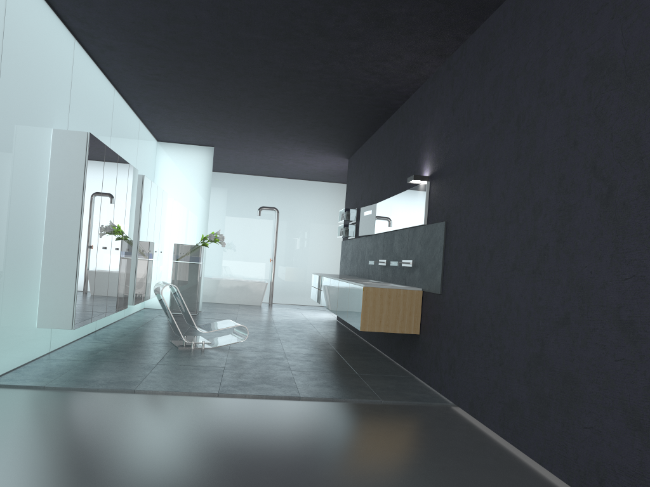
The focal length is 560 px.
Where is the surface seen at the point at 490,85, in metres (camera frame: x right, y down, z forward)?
(1.55, -1.59, 5.27)

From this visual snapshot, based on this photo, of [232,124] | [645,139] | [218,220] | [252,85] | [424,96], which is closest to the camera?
[645,139]

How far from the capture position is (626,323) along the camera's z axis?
3.14m

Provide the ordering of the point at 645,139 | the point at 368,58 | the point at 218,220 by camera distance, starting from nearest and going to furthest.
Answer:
the point at 645,139 → the point at 368,58 → the point at 218,220

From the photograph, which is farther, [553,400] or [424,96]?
[424,96]

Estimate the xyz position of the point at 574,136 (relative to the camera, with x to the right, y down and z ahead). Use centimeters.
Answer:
(168, -81, 380)

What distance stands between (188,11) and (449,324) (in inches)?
166

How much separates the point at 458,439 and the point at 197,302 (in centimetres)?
844

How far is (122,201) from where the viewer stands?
26.6ft

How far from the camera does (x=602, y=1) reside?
142 inches

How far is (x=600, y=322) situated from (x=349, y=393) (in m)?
2.92

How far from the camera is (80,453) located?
3.57 metres

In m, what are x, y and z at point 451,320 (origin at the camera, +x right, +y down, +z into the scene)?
(1.31, 0.67, 5.81)

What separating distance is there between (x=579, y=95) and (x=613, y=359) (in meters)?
1.76

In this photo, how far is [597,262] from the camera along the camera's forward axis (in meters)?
3.44

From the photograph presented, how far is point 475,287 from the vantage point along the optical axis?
5.26m

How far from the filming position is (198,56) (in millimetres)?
7096

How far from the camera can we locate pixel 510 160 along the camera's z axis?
15.6 ft

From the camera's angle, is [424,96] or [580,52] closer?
[580,52]

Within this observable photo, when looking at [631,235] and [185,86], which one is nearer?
[631,235]

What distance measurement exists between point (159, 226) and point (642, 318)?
9.82m

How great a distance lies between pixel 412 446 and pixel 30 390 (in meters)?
3.36

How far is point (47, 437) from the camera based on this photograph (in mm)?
3825
